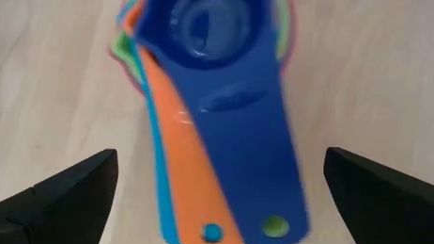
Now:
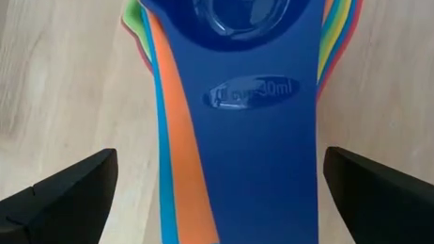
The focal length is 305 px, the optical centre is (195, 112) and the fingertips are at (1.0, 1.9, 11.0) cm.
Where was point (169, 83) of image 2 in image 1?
[164, 102]
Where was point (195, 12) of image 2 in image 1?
[174, 39]
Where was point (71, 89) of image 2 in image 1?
[47, 95]
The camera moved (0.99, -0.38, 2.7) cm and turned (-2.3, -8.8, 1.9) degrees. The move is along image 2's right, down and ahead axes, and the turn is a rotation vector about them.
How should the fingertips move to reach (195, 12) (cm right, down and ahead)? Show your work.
In image 1: (174, 39)
Lens distortion: small
Corrected for the turn = (174, 39) rotated by (2.3, 8.8, -1.9) degrees = (218, 26)
Disparity in x = 218 − 195 = 23 px
Pixels from centre = 218 − 195 = 23 px
Depth = (focal length × move right − pixels from centre × move ahead) ÷ disparity = (305 × 0.99 − 23 × 2.7) ÷ 23 = (301.95 − 62.1) ÷ 23 = 239.85 ÷ 23 = 10.4 cm
Right of the camera = (x − centre x) × depth ÷ focal length = (195 − 195) × 10.4 ÷ 305 = 0.0 cm
Down from the camera = (y − centre y) × depth ÷ focal length = (12 − 112) × 10.4 ÷ 305 = -3.4 cm
From the fingertips = (right, down, depth) − fingertips = (0.0, -3.4, 10.4) − (1.0, 1.9, 11.0) = (-1.0, -5.3, -0.6) cm
Would closing now pinch that exact spot? no
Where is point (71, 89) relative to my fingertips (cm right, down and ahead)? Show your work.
In image 1: (47, 95)
Lens distortion: small
Corrected for the turn = (47, 95) rotated by (2.3, 8.8, -1.9) degrees = (100, 88)
Disparity in x = 100 − 71 = 29 px
Pixels from centre = 100 − 195 = -95 px
Depth = (focal length × move right − pixels from centre × move ahead) ÷ disparity = (305 × 0.99 − (-95) × 2.7) ÷ 29 = (301.95 − (-256.5)) ÷ 29 = 558.45 ÷ 29 = 19.3 cm
Right of the camera = (x − centre x) × depth ÷ focal length = (71 − 195) × 19.3 ÷ 305 = -7.8 cm
Down from the camera = (y − centre y) × depth ÷ focal length = (89 − 112) × 19.3 ÷ 305 = -1.5 cm
From the fingertips = (right, down, depth) − fingertips = (-7.8, -1.5, 19.3) − (1.0, 1.9, 11.0) = (-8.8, -3.4, 8.3) cm
Would closing now pinch that exact spot? no
